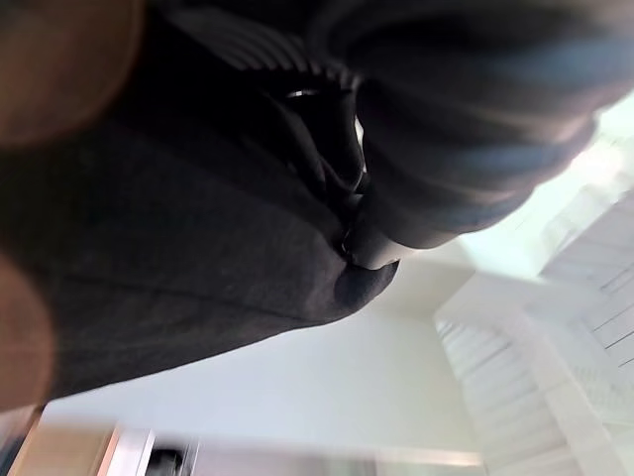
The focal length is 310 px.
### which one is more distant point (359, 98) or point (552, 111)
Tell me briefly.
Probably point (359, 98).

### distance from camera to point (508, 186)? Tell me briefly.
Looks like 101 millimeters.

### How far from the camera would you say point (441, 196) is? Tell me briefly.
It's roughly 108 millimeters from the lens.

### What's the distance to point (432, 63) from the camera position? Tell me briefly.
79 millimeters from the camera.

